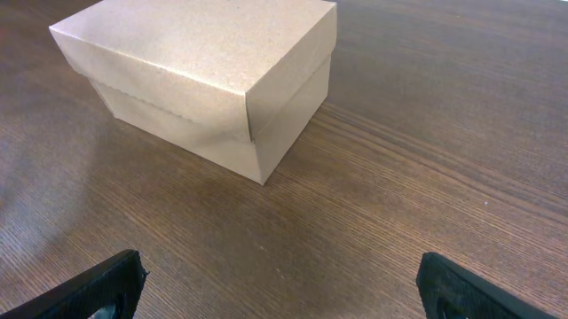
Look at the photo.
The straight-line distance between the gripper tips and the box seen at x=206, y=69 is fourteen centimetres.
